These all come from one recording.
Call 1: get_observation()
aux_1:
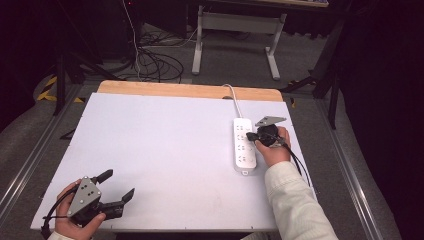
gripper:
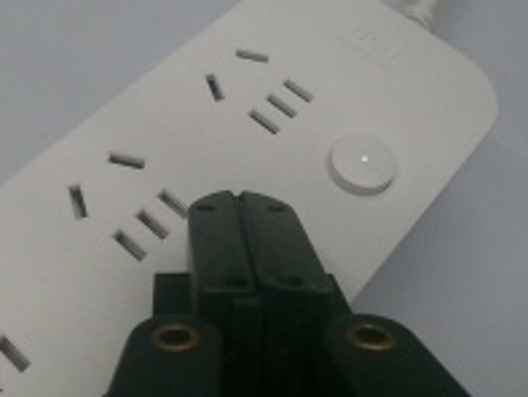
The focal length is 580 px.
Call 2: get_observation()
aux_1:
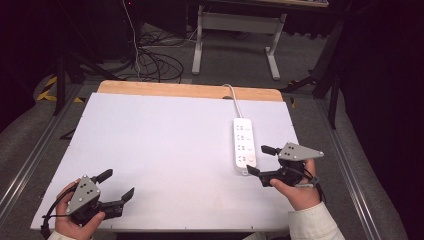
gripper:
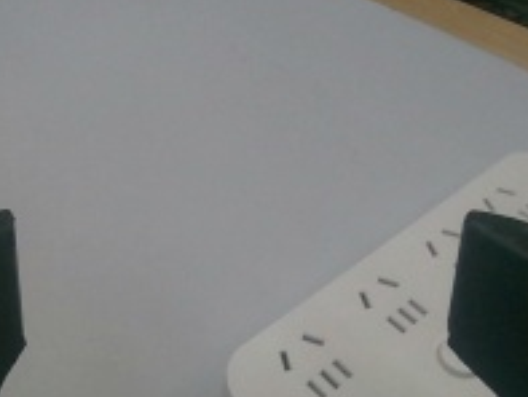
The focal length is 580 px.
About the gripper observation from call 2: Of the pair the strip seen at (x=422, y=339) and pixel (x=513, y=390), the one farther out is the strip seen at (x=422, y=339).
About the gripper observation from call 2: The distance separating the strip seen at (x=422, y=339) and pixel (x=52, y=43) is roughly 30.9 centimeters.
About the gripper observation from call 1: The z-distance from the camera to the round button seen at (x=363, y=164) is 12.9 centimeters.
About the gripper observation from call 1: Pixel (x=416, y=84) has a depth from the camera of 14.6 centimeters.
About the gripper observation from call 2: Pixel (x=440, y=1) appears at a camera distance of 50.9 centimeters.
